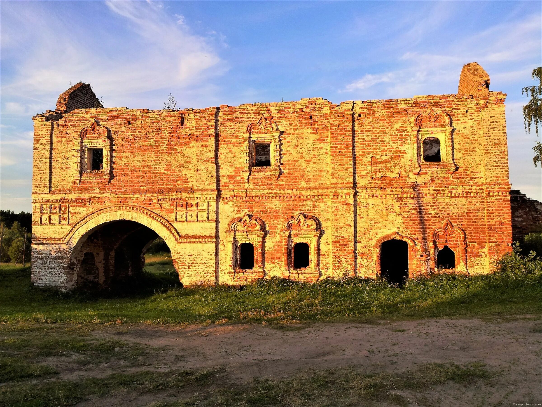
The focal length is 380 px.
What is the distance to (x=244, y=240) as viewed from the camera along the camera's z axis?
39.3ft

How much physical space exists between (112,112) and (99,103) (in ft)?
13.4

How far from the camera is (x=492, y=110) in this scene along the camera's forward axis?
1136cm

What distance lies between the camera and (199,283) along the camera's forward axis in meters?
11.9

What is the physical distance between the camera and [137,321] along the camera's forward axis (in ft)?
29.8

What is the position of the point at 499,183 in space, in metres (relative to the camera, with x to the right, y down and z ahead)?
(6.67, -0.59, 11.12)

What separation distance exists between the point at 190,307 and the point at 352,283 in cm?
467

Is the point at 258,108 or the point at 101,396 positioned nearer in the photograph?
the point at 101,396

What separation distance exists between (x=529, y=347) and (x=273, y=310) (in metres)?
5.19

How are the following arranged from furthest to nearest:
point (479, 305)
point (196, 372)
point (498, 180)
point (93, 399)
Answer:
point (498, 180) > point (479, 305) > point (196, 372) > point (93, 399)

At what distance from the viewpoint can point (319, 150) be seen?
12.0 metres

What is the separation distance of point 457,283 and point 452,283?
0.15 metres

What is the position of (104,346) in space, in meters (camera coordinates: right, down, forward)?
(-3.03, 2.60, 6.93)

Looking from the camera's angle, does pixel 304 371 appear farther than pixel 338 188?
No

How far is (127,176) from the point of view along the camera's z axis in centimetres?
1253

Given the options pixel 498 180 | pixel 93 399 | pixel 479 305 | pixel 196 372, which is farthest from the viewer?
pixel 498 180

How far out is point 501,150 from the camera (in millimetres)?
11195

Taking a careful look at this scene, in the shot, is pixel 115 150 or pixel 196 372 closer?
pixel 196 372

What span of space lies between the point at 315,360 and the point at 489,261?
759cm

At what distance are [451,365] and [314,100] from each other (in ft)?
28.6

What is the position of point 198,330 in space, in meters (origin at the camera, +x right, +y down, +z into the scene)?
(-1.56, 2.72, 8.19)

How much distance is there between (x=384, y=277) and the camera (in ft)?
37.8

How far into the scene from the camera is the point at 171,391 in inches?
193
